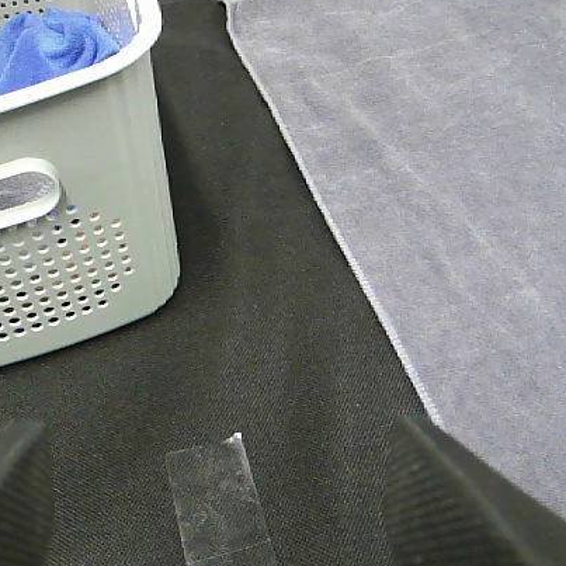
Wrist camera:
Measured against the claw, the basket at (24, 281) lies left.
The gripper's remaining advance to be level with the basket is 26 centimetres.
